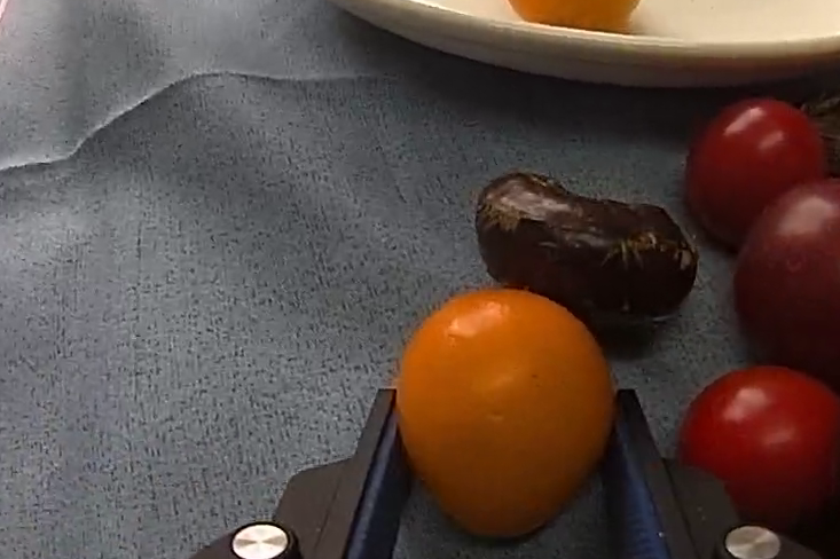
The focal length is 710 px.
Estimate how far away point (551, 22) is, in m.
0.17
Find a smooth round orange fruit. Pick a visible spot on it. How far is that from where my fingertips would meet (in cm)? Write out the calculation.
Where the fingertips would meet: pixel (503, 421), depth ≈ 13.1 cm
Smooth round orange fruit: pixel (502, 377), depth ≈ 10.0 cm
Forward = object depth − fingertip depth = 10.0 − 13.1 = -3.1 cm
Right of the fingertips ≈ 0.0 cm
Down from the fingertips ≈ -1.5 cm
Straight-line distance = √(forward² + right² + down²) = √((-3.1)² + 0.0² + (-1.5)²) = 3.4 cm
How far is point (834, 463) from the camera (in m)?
0.09
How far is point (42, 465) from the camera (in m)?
0.12
